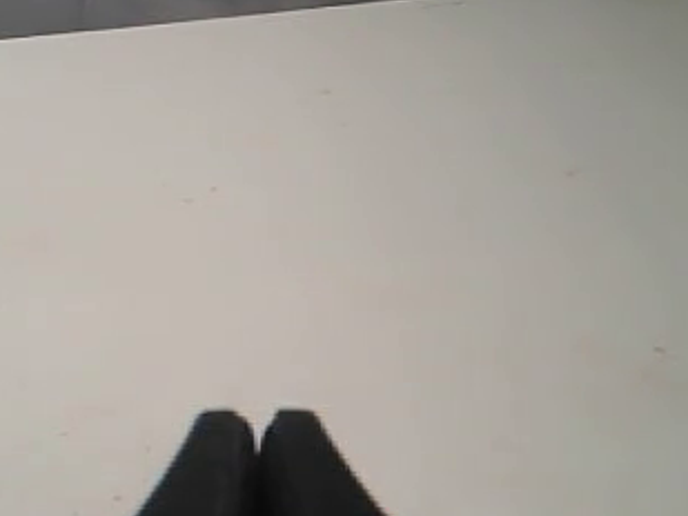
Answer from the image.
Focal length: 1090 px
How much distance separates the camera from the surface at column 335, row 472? 10.1 centimetres
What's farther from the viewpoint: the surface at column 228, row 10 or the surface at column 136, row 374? the surface at column 228, row 10
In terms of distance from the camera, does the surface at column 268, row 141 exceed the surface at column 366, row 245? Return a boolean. true
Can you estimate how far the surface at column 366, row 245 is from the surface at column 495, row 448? 12.6 centimetres
